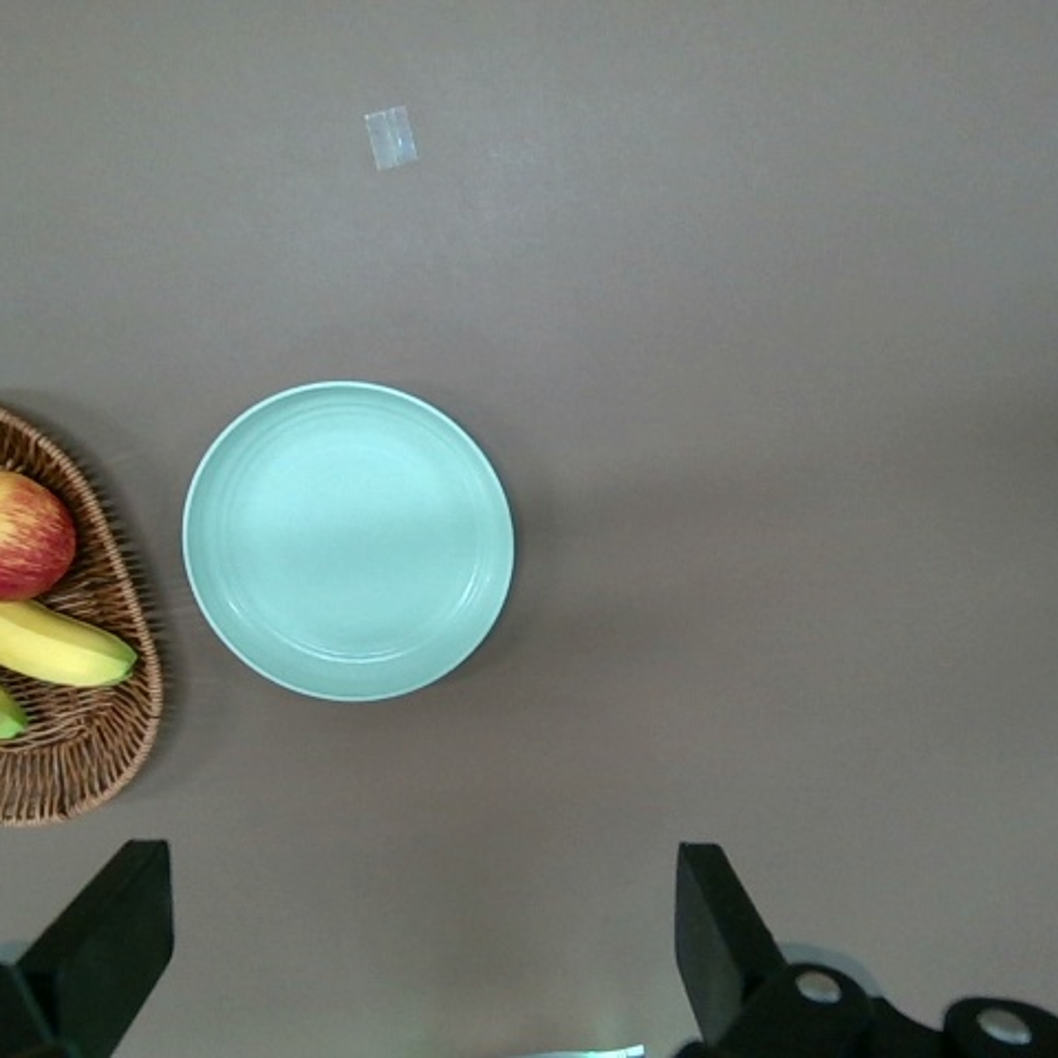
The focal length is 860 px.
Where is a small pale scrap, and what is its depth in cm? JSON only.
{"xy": [389, 126], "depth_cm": 47.8}
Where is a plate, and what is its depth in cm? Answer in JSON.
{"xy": [349, 523], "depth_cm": 52.9}
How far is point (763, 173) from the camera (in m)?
0.48
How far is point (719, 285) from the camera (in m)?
0.50
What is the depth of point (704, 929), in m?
0.13
